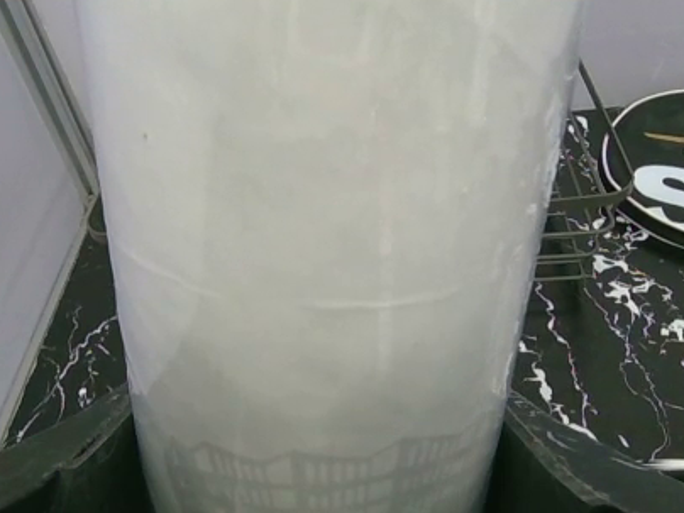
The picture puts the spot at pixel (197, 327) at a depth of 76 mm.
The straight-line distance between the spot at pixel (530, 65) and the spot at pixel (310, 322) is 36 mm.
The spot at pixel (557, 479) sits 86 mm from the camera.
